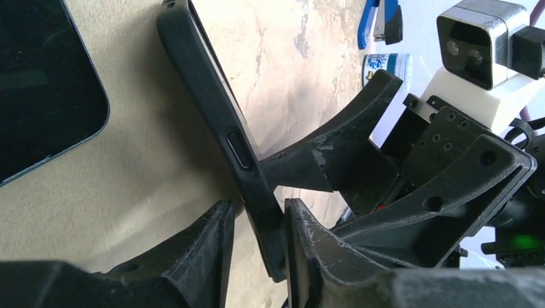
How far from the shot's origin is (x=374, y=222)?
6.23 inches

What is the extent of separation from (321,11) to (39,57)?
0.956 feet

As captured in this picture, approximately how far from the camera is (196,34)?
119 millimetres

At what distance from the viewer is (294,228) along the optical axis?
0.105 m

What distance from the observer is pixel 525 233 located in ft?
0.785

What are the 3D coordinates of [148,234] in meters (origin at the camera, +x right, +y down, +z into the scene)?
(-0.061, 0.039, 0.154)

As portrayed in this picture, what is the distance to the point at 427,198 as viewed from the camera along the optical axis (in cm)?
15.6

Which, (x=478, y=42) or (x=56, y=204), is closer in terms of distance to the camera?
(x=56, y=204)

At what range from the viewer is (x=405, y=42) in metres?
0.593

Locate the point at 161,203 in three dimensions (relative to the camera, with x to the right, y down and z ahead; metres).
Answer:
(-0.056, 0.025, 0.160)

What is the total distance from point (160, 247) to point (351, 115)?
6.54 inches

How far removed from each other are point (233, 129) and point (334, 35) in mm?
288

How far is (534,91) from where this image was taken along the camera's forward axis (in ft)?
0.575

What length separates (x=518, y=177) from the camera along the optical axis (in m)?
0.142

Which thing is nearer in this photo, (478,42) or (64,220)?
(64,220)

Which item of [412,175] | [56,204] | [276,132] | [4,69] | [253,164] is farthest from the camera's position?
[276,132]

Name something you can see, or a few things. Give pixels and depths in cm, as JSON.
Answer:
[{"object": "cased phone", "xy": [213, 98], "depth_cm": 12.9}]

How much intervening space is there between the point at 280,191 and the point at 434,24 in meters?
0.484
